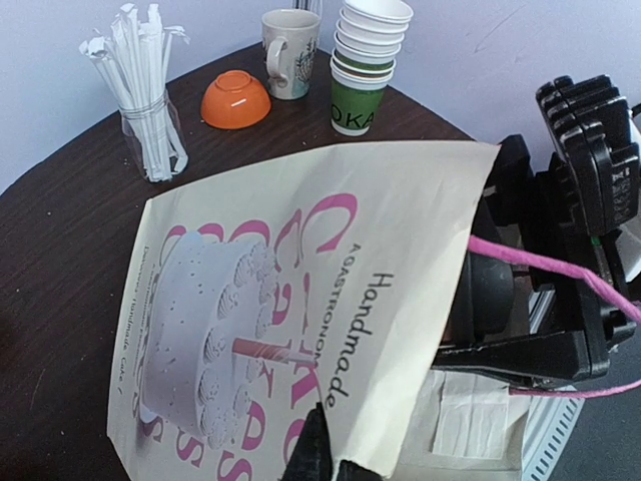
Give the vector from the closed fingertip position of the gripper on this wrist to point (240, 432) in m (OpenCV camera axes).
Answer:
(-0.037, 0.022, 0.027)

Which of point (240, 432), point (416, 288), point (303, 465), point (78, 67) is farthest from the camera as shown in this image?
point (78, 67)

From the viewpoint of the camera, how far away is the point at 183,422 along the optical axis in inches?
5.81

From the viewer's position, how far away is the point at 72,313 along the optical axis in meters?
0.313

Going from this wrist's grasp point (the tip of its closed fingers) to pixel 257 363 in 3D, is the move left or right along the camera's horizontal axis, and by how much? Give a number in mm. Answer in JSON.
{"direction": "left", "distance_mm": 30}

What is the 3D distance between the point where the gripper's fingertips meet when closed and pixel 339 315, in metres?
0.034

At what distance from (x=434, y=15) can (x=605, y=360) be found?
2.015 ft

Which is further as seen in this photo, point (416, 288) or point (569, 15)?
point (569, 15)

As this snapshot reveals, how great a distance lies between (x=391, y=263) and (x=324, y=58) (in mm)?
667

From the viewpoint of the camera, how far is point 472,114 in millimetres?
572

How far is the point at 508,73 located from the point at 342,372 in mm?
594

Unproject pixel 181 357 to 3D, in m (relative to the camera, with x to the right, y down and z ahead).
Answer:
(-0.078, 0.056, 0.160)

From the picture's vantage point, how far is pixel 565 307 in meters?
0.122

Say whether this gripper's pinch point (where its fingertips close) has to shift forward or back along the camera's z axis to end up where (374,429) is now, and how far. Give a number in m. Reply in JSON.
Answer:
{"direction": "back", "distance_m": 0.024}

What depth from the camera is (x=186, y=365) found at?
0.512ft

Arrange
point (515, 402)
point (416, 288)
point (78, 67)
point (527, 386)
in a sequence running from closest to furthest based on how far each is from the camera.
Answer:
point (416, 288), point (527, 386), point (515, 402), point (78, 67)

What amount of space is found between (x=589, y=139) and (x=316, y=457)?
103mm

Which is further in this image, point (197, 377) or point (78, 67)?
point (78, 67)

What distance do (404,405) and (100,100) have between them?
2.104ft

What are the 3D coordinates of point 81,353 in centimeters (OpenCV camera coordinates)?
(-27.7, 11.5, 29.4)

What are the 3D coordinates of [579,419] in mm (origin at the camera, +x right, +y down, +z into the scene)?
(319, 216, 312)

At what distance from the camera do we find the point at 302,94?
1.770ft

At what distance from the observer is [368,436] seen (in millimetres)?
69

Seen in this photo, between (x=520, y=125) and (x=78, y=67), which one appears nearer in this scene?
(x=78, y=67)

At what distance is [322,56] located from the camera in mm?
627

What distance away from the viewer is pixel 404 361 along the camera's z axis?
0.076m

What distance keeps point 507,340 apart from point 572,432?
1.130 ft
